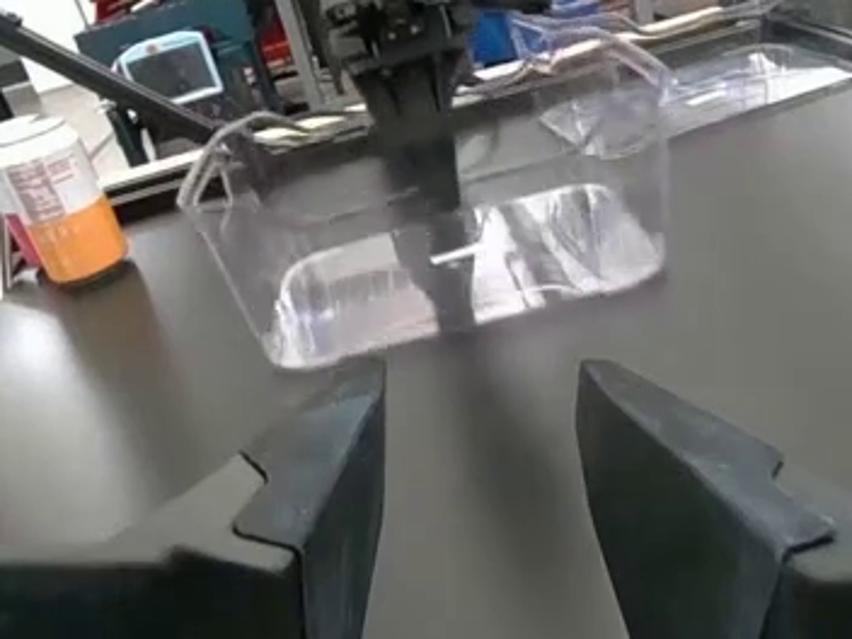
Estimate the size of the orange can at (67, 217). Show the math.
Actual span ≈ 12.3 cm
Endpoints: (23, 126), (95, 274)
Span in pixels = √((95 - 23)² + (274 - 126)²) = 165 px
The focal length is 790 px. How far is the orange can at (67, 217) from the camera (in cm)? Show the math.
Depth = focal length × actual span / span in pixels = 790 × 12.3 / 165 = 58.9 cm
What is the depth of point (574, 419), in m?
0.339
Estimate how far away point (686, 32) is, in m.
0.747
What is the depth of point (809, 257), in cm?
40.3
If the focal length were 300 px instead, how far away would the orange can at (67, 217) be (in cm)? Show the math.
Depth = focal length × actual span / span in pixels = 300 × 12.3 / 165 = 22.4 cm
